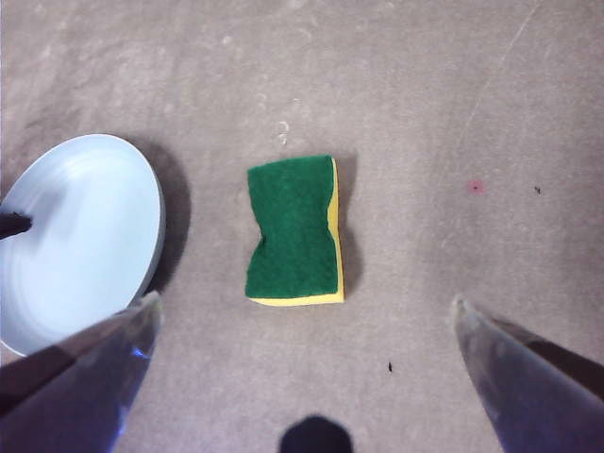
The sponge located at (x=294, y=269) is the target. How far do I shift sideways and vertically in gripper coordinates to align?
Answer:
To center the sponge located at (x=294, y=269) on the tool axis, the gripper moves 0.9 cm to the left and 5.9 cm down.
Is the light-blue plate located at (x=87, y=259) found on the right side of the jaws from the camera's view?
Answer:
No
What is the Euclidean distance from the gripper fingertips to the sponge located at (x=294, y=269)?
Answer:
15.3 cm, roughly.
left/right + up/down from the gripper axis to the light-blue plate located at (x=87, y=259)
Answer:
You'd move 20.0 cm to the left and 9.5 cm down.
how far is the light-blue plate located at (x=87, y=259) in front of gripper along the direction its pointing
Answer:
23.3 cm from the fingertips.
